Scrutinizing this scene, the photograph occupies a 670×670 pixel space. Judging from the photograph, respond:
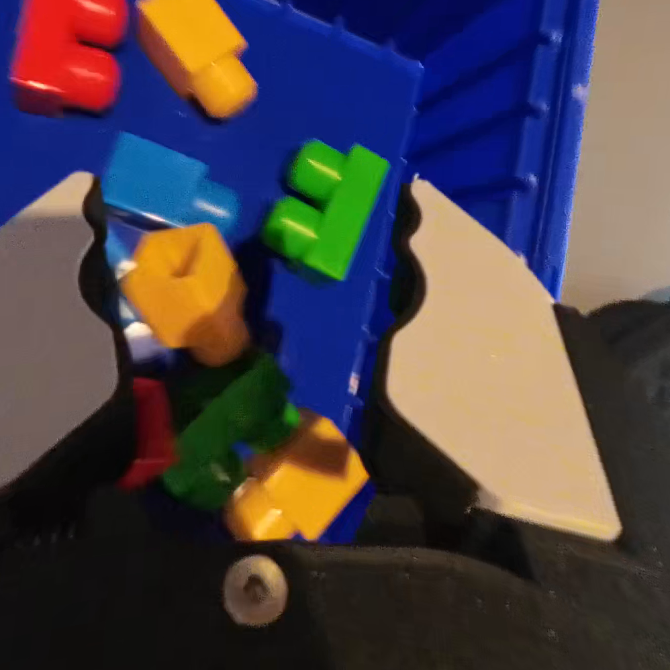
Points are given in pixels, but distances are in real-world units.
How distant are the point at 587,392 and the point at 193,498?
0.180 meters

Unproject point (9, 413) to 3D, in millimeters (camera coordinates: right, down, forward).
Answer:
(-42, 10, 68)

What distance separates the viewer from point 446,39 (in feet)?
0.891

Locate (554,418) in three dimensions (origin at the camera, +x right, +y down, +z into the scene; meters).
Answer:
(0.028, 0.009, 0.081)

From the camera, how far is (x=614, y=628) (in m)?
0.065

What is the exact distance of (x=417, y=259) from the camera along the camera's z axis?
0.336 ft

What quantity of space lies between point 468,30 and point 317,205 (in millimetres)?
119

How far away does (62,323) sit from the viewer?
7.9cm

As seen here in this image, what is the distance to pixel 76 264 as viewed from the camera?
8.9 cm

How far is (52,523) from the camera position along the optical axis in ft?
0.228

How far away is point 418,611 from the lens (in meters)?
0.058

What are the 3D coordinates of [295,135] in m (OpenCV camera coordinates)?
(-0.020, -0.105, 0.265)

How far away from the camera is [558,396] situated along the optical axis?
8.4 centimetres

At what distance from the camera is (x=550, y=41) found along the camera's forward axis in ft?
0.703
